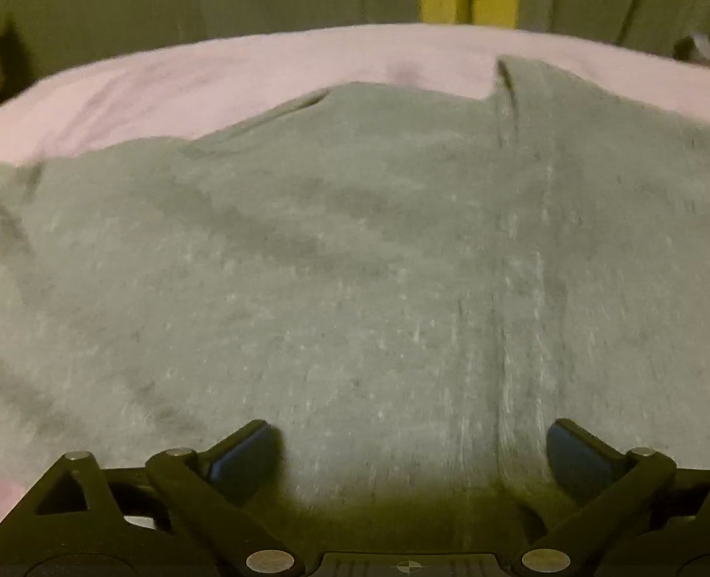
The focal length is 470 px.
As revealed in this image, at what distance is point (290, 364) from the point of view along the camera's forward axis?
0.525 feet

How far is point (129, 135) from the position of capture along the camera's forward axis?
0.936ft

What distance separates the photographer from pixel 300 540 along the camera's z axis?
121 mm

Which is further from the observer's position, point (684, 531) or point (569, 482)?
point (569, 482)

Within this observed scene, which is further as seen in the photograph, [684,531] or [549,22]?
[549,22]

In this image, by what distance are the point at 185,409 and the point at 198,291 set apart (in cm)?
5.3

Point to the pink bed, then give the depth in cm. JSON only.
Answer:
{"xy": [256, 63], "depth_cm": 33.2}

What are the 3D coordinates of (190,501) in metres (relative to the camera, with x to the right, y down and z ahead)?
(-0.031, 0.039, 0.077)

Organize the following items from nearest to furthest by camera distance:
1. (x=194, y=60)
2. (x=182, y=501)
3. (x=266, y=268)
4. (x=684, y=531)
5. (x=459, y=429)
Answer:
1. (x=684, y=531)
2. (x=182, y=501)
3. (x=459, y=429)
4. (x=266, y=268)
5. (x=194, y=60)

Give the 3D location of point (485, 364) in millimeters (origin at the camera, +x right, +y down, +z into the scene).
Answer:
(44, 25, 151)

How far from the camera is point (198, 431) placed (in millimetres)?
147

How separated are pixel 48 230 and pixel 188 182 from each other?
3.63 inches

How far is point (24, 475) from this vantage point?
13.9 cm

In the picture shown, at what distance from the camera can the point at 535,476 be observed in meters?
0.126

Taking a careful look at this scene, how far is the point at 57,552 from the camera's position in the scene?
0.178 ft

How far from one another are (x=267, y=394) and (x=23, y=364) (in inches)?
4.97

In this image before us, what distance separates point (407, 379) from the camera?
0.152 meters

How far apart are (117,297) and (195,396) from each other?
71mm

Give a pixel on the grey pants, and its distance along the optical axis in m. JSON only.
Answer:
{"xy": [381, 288], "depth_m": 0.174}
